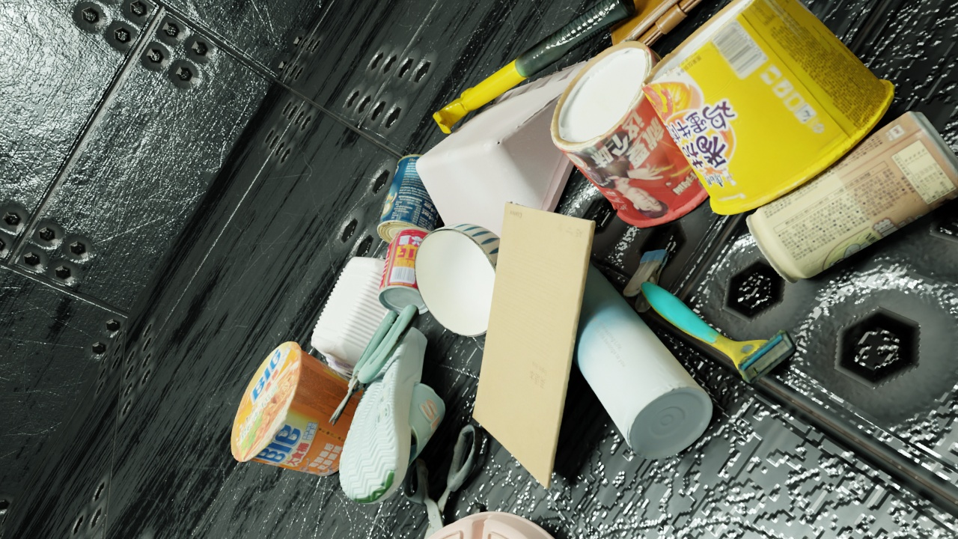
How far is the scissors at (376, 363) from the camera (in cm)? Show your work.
Opposite edges: (406, 306), (334, 424)
True size across the line of sight ≈ 15.9 cm
Size in the image = sqrt((406 - 334)^2 + (424 - 306)^2) = 138 px
Focal length ≈ 690 px
Distance = focal length * true size / size in the image = 690 * 15.9 / 138 = 79.5 cm
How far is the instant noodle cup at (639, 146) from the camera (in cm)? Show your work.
Opposite edges: (593, 57), (655, 226)
True size across the line of sight ≈ 15.6 cm
Size in the image = sqrt((655 - 593)^2 + (226 - 57)^2) = 180 px
Distance = focal length * true size / size in the image = 690 * 15.6 / 180 = 59.8 cm
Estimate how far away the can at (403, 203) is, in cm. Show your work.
Opposite edges: (418, 154), (386, 242)
True size across the line of sight ≈ 12.5 cm
Size in the image = sqrt((418 - 386)^2 + (242 - 154)^2) = 94 px
Distance = focal length * true size / size in the image = 690 * 12.5 / 94 = 91.8 cm
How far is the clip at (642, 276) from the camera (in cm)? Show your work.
Opposite edges: (660, 249), (638, 312)
True size across the line of sight ≈ 5.6 cm
Size in the image = sqrt((660 - 638)^2 + (312 - 249)^2) = 67 px
Distance = focal length * true size / size in the image = 690 * 5.6 / 67 = 57.7 cm
